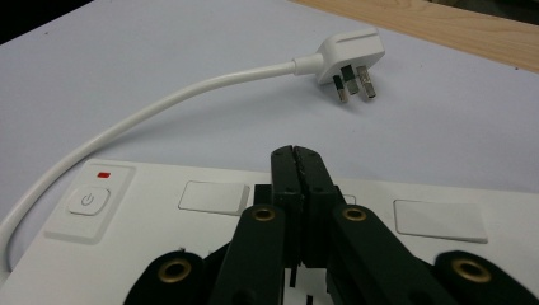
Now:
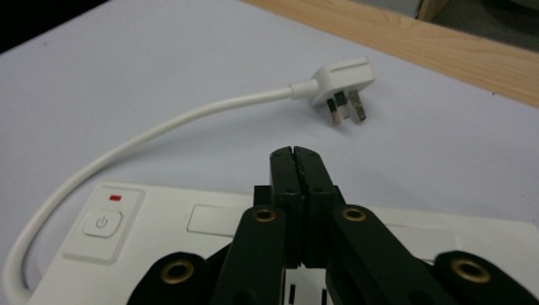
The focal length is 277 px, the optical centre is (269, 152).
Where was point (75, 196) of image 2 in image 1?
[66, 179]
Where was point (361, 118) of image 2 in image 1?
[370, 96]
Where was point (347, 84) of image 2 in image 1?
[355, 56]
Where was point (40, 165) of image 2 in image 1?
[32, 149]
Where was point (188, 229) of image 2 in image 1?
[180, 206]
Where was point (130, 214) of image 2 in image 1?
[118, 191]
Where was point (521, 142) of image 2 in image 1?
out of view
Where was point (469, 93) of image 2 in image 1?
[489, 68]
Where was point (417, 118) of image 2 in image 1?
[432, 95]
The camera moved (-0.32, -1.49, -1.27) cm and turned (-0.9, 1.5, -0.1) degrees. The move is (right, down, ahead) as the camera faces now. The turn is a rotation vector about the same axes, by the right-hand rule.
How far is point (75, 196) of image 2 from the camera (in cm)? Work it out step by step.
In image 1: (66, 179)
Lens distortion: small
Corrected for the turn = (66, 179) rotated by (0.9, -1.5, 0.1) degrees = (55, 175)
Parallax in y = 175 - 196 = -21 px
Pixels from centre = 175 - 152 = 23 px
Depth = (focal length * move down - pixels from centre * move ahead) / parallax = (277 * (-1.49) - 23 * (-1.27)) / (-21) = (-412.73 - (-29.21)) / (-21) = -383.52 / (-21) = 18.3 cm
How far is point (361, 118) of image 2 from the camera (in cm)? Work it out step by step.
In image 1: (370, 96)
Lens distortion: small
Corrected for the turn = (370, 96) rotated by (0.9, -1.5, 0.1) degrees = (362, 92)
Parallax in y = 92 - 118 = -26 px
Pixels from centre = 92 - 152 = -60 px
Depth = (focal length * move down - pixels from centre * move ahead) / parallax = (277 * (-1.49) - (-60) * (-1.27)) / (-26) = (-412.73 - 76.2) / (-26) = -488.93 / (-26) = 18.8 cm
